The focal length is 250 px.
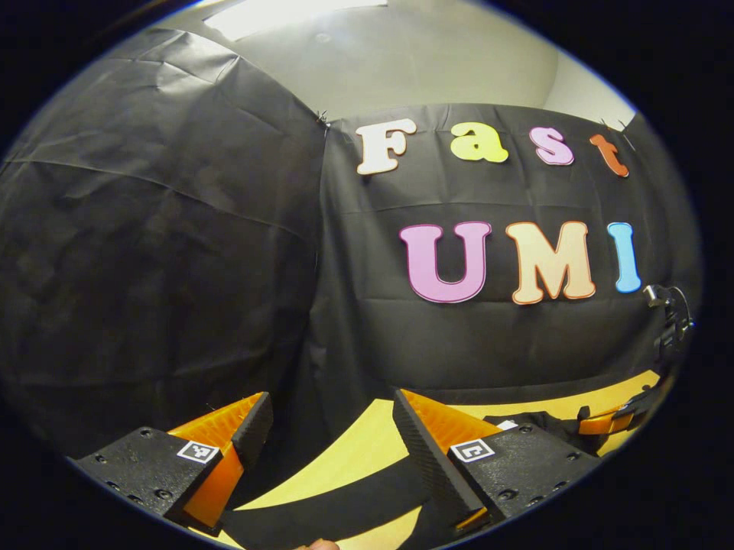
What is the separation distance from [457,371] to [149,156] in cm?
105.6

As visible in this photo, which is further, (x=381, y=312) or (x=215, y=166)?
(x=381, y=312)

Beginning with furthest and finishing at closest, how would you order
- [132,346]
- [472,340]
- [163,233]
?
[472,340]
[163,233]
[132,346]

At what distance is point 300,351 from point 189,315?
493 millimetres

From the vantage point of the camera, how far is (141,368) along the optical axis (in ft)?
0.798

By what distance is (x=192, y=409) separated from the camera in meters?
0.327

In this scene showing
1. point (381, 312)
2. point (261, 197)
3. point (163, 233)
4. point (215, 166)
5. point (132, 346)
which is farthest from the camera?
point (381, 312)

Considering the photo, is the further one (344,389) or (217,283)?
(344,389)

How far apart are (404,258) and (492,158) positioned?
571mm

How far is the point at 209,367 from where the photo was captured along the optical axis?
40.3 cm

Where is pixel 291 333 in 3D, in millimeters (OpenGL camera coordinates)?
(-246, -222, -753)

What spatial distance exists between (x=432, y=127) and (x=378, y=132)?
25.5cm

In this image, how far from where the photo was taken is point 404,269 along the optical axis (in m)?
0.852

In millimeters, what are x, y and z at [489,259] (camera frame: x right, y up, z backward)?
(409, 59, -731)

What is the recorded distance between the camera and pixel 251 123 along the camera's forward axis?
535 millimetres

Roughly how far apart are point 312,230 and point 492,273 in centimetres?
68.7

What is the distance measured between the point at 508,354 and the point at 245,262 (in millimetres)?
865

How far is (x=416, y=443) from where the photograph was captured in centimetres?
8.5

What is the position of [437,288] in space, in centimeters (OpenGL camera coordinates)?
(24.1, -5.1, -79.8)

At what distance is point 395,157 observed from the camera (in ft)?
2.972

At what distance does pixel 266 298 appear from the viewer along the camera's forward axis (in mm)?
629

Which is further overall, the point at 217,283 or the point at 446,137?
the point at 446,137

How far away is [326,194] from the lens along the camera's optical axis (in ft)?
3.380
